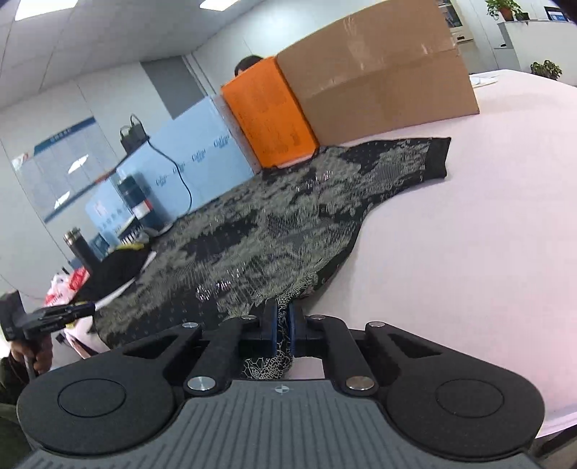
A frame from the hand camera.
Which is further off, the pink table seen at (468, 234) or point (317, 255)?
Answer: point (317, 255)
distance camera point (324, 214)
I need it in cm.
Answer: 34.1
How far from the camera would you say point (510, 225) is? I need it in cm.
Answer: 16.9
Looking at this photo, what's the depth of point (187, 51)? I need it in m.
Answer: 3.653
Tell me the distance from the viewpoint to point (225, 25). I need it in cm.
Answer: 336.6
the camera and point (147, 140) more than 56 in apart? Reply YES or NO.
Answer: NO.
